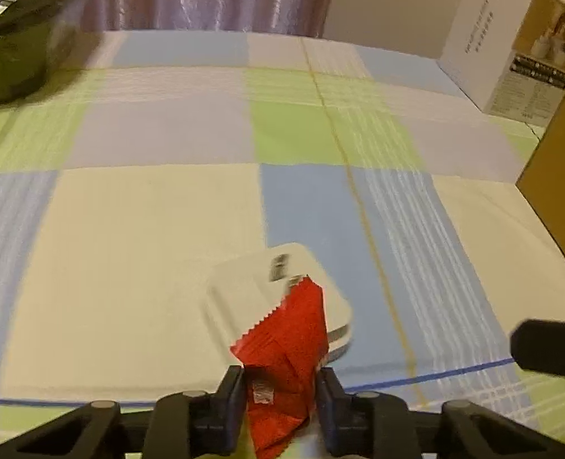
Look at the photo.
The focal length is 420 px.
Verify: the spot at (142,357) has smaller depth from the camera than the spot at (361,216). yes
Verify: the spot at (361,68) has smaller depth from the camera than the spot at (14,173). no
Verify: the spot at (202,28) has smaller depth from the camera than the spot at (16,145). no
